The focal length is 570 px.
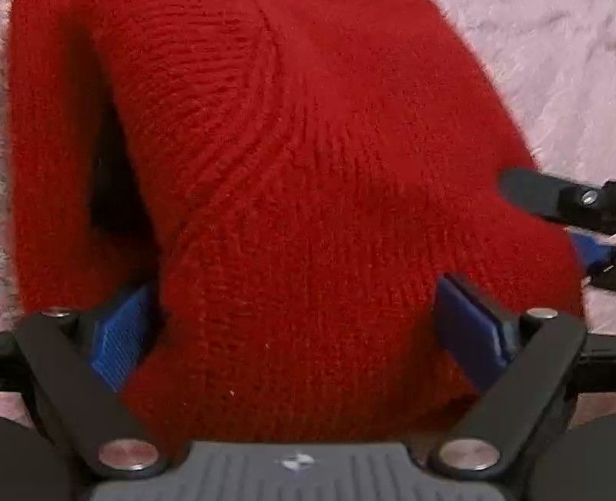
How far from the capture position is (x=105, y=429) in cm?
6.8

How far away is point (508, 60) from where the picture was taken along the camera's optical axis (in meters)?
0.444

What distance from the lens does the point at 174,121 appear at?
0.426 ft

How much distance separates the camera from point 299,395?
134 millimetres

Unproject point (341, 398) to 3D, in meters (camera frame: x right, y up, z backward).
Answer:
(0.008, -0.037, -0.139)

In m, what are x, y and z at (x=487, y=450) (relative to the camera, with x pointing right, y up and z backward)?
(0.022, -0.025, -0.066)

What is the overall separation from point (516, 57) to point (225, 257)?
0.415 m

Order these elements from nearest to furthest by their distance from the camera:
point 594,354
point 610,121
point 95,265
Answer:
point 594,354 → point 95,265 → point 610,121

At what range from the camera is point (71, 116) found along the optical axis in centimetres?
18.1

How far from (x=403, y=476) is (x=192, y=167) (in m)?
0.087

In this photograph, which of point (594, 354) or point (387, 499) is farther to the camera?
point (594, 354)

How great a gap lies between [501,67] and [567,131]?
0.076 meters

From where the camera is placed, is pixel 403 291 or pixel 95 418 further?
pixel 403 291

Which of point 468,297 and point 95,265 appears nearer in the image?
point 468,297

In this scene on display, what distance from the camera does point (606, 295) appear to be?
13.78 inches

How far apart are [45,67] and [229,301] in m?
0.122

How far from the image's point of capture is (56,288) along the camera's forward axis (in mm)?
171

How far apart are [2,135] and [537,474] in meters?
0.230

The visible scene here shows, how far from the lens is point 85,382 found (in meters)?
0.078

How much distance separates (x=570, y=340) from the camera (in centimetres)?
9.2

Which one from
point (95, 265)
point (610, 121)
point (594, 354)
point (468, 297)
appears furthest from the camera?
point (610, 121)

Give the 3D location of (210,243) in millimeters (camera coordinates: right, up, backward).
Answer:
(-21, 1, -125)

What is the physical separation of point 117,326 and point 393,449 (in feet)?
0.219
